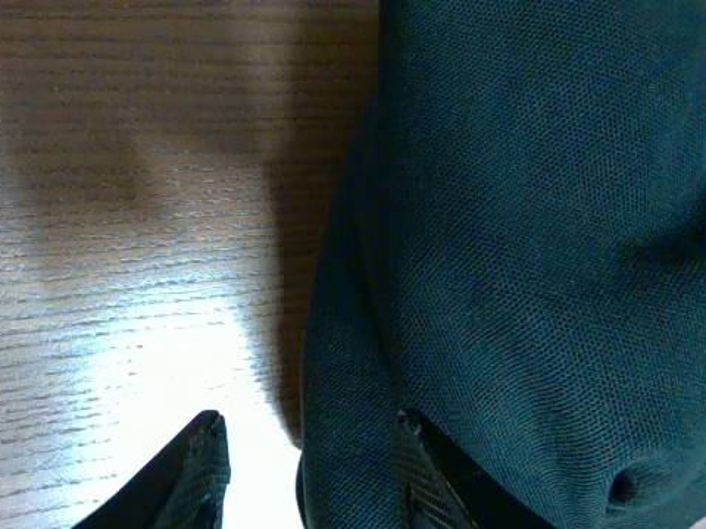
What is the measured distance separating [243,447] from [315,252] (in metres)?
0.071

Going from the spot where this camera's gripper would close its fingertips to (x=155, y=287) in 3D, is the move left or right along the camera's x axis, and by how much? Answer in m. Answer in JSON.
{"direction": "left", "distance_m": 0.049}

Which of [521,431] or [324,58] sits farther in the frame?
[324,58]

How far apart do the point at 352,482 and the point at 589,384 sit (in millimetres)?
59

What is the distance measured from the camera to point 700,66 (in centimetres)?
12.1

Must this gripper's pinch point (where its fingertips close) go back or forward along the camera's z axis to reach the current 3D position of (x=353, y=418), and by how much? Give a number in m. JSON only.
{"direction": "forward", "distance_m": 0.023}

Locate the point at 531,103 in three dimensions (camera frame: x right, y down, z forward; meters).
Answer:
(0.041, -0.037, 0.114)

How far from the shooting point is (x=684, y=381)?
4.48 inches

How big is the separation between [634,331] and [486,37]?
0.246 ft

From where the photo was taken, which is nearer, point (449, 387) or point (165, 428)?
point (449, 387)

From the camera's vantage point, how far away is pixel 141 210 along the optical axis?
0.425 ft

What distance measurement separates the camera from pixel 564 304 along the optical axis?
4.45 inches

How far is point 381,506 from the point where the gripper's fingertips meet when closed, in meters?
0.036

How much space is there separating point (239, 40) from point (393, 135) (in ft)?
0.179

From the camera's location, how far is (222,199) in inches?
5.45

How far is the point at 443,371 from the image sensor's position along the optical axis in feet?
0.368

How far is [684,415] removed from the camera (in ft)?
0.373

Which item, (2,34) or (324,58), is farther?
(324,58)

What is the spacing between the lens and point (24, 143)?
4.49 inches

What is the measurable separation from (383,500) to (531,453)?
0.037m

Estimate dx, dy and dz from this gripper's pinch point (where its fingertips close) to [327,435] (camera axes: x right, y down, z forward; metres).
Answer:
(0.003, 0.009, 0.025)

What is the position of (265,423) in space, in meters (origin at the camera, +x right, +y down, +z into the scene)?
(-0.030, 0.055, 0.161)

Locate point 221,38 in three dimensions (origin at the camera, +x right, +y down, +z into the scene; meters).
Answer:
(-0.036, -0.062, 0.129)

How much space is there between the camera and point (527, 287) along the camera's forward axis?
0.113 m

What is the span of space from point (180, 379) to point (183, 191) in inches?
2.31
